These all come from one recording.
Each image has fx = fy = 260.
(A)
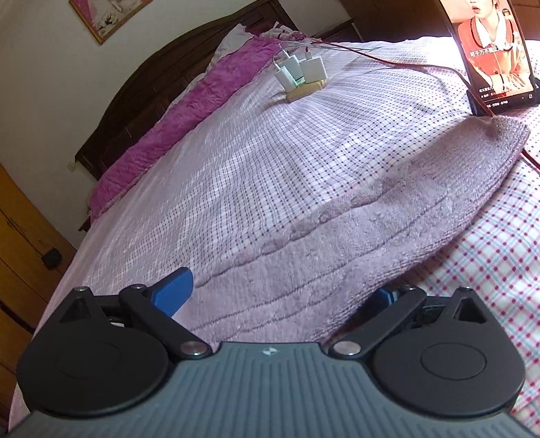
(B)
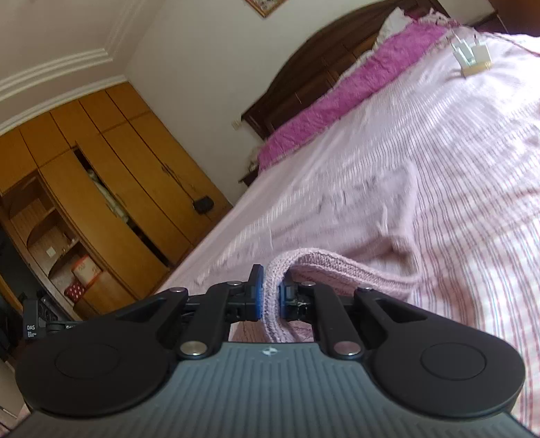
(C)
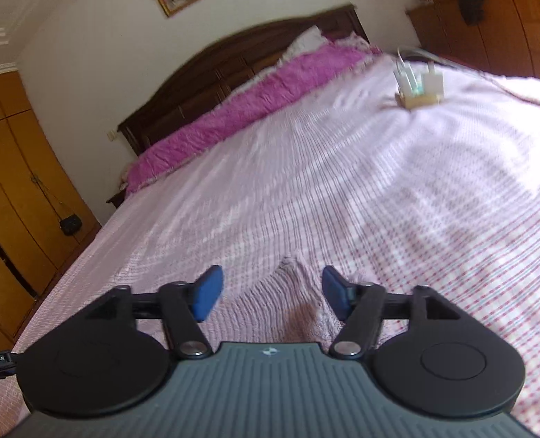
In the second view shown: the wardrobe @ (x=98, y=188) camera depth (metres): 2.04
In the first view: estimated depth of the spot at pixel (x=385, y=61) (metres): 0.34
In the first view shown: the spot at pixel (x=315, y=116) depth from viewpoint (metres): 0.32
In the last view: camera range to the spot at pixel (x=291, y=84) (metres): 1.31
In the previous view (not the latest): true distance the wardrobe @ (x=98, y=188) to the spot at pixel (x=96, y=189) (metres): 0.03
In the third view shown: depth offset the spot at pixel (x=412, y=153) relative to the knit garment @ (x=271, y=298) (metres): 0.08
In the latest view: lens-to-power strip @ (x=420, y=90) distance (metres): 0.50
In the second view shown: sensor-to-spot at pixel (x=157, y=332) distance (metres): 0.06
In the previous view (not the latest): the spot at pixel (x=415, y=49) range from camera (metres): 1.16
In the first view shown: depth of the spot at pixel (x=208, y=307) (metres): 0.17
